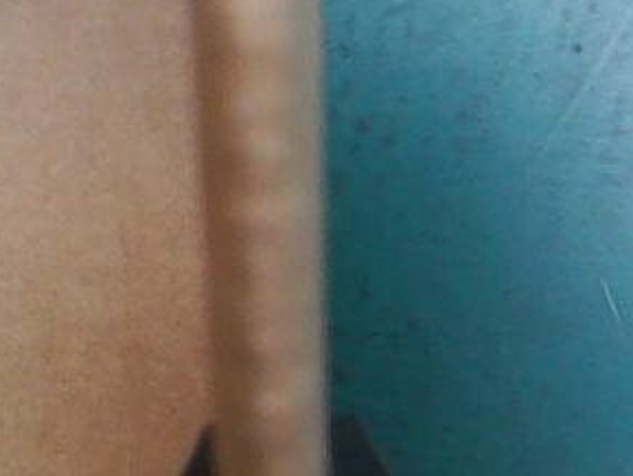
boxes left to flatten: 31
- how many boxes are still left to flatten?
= there are 31 boxes left to flatten.
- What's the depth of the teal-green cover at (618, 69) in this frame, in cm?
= 24.5
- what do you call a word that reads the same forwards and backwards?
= it's called a palindrome.
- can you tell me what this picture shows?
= it's a close-up of a tan, cardboard-like panel on the left with its blurry edge in the middle, a scuffed teal surface on the right, and two dark tips at the bottom.
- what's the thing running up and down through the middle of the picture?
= it looks like the blurry edge of a piece of cardboard, with a wavy pattern along it.
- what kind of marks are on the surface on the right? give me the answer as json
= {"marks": ["light scratches", "dark specks"]}
